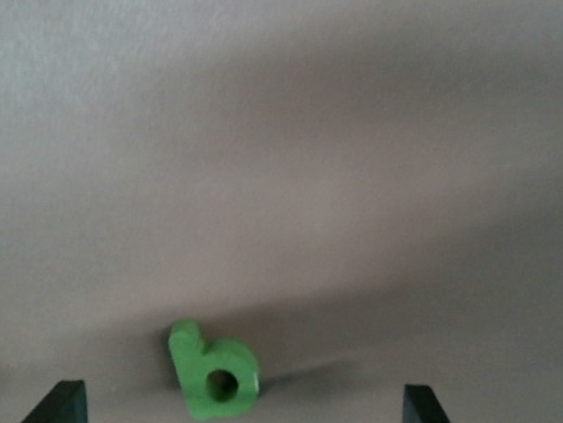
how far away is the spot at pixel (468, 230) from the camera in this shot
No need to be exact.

0.16 meters

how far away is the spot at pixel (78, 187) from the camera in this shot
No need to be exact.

0.16 meters

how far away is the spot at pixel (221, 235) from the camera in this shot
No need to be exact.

0.16 meters

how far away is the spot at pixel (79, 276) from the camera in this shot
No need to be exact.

0.16 meters

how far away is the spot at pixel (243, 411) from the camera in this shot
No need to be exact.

0.17 meters

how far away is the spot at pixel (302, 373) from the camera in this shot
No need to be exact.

0.17 meters

